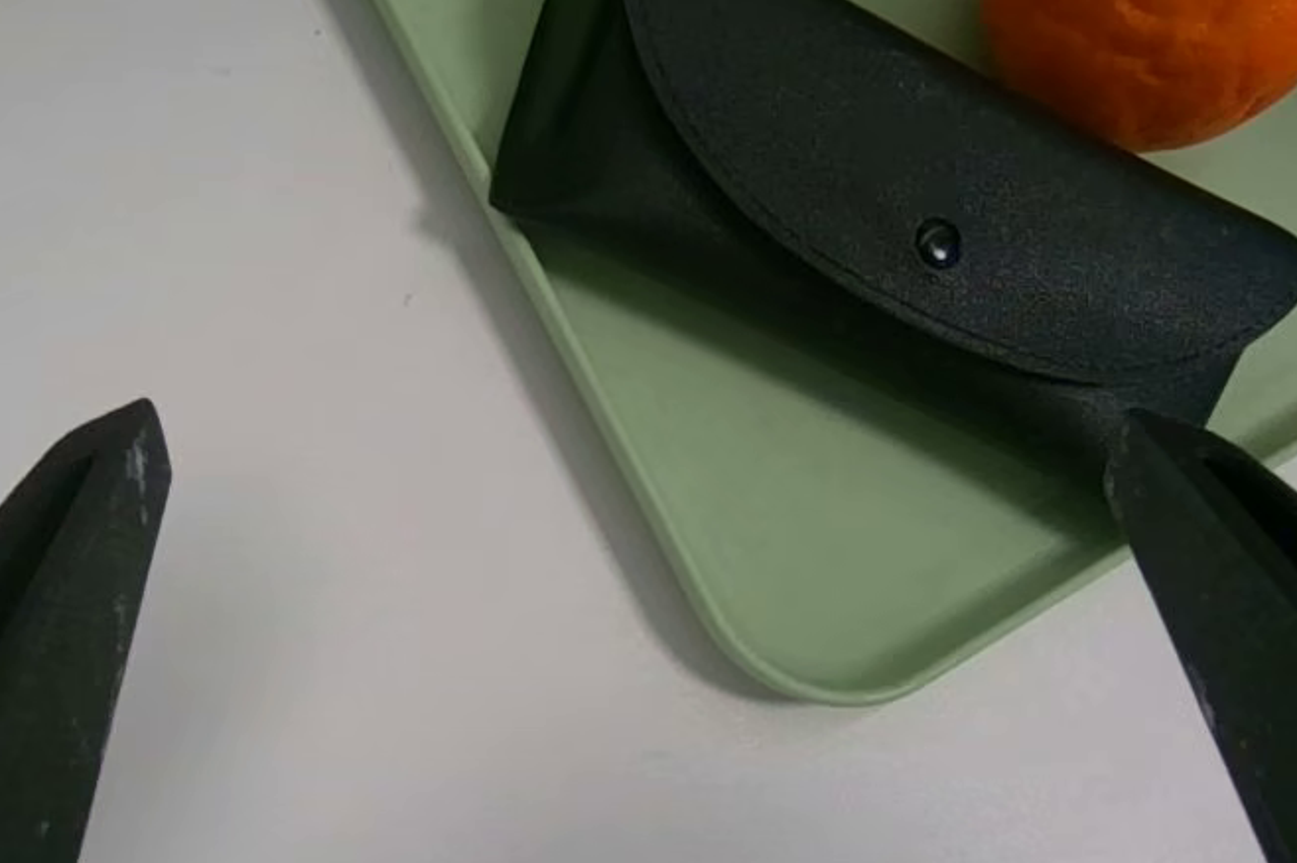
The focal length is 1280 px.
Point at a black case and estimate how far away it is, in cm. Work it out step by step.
Pixel: (759, 148)
Edges: (534, 35), (1214, 402)
Size in the image = sqrt((1214 - 534)**2 + (402 - 35)**2) = 773 px
Real size ~ 15.8 cm
Distance = focal length * real size / size in the image = 1280 * 15.8 / 773 = 26.2 cm
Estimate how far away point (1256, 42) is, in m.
0.249
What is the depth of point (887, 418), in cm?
27.9
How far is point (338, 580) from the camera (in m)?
0.249
